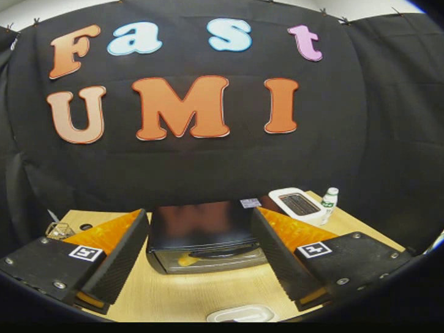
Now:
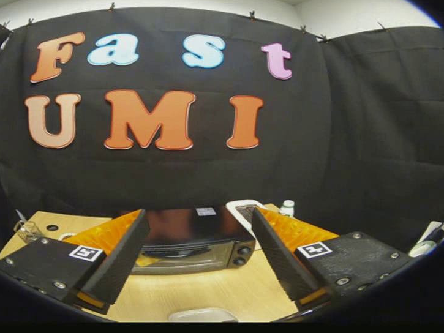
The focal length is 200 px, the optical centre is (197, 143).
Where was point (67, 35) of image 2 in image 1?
[81, 29]
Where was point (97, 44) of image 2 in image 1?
[115, 35]
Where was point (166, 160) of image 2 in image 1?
[203, 149]
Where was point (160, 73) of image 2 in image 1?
[188, 58]
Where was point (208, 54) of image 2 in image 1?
[235, 37]
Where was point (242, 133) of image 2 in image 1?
[279, 117]
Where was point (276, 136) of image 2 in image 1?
[313, 119]
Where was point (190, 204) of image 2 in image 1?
[232, 196]
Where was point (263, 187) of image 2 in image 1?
[304, 174]
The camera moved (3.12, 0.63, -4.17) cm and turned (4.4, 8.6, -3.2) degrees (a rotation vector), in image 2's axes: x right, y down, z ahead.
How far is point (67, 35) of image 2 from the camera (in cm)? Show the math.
Same point in image 1: (81, 29)
Lens distortion: too large to triangulate
Depth by eye ≈ 67.5 cm
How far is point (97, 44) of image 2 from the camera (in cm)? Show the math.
Same point in image 1: (115, 35)
Lens distortion: too large to triangulate
Depth by eye ≈ 72.8 cm
